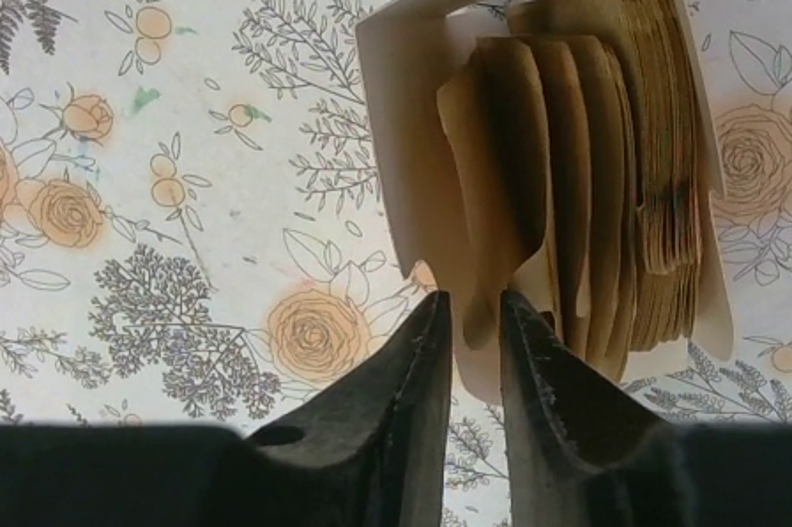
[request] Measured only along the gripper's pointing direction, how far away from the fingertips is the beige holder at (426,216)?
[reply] 0.9cm.
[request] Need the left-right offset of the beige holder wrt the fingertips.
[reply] 0.9cm left.
